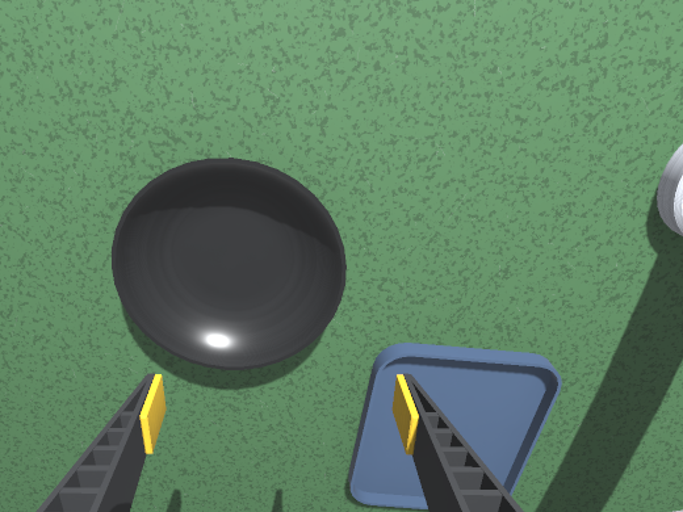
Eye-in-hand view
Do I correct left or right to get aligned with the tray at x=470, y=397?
The answer is right.
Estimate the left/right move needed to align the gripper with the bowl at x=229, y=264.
From here, 3.6 cm left.
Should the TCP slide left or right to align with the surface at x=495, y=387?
Right for the surface at x=495, y=387.
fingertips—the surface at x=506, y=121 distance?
About 25.9 cm.
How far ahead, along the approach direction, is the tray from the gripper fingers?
That'd be 20.8 cm.
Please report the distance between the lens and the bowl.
Estimated at 37.4 cm.
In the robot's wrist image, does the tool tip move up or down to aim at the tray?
Down, as the camera sees it.
